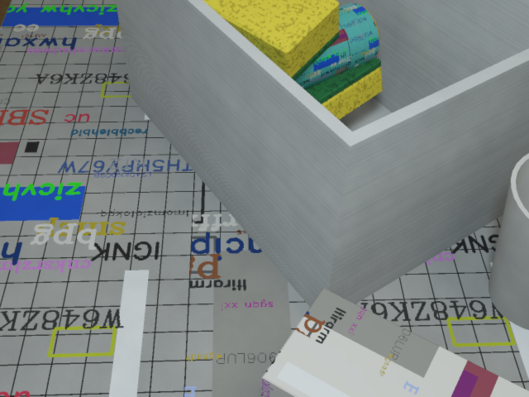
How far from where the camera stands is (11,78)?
0.655m

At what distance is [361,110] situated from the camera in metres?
0.626

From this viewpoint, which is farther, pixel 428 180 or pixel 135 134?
pixel 135 134

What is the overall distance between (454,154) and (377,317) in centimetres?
11.5

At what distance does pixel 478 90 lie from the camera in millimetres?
388

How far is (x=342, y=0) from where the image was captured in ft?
2.025

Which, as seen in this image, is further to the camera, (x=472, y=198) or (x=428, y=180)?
(x=472, y=198)

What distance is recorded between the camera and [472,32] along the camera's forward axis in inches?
19.72

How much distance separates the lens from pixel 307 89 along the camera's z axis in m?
0.530

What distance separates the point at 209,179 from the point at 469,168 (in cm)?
20.8

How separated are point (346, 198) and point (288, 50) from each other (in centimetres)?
14.1

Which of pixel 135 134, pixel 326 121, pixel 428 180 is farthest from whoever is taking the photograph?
pixel 135 134

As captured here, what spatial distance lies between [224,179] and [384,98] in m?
0.195

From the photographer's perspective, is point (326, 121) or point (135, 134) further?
point (135, 134)

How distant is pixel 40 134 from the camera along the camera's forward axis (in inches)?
23.68

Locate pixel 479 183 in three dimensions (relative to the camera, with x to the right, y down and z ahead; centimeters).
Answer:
(15.3, -1.1, 47.5)

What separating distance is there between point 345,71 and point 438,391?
0.905ft

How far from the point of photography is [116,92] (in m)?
0.644

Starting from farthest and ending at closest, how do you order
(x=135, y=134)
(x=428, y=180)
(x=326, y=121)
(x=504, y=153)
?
(x=135, y=134) → (x=504, y=153) → (x=428, y=180) → (x=326, y=121)

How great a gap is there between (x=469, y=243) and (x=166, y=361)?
24.9 centimetres

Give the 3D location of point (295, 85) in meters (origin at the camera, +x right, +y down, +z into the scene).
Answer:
(0.018, -0.064, 0.381)

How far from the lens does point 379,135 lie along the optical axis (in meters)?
0.357

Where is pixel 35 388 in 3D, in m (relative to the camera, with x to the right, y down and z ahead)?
(-0.149, 0.124, 0.435)
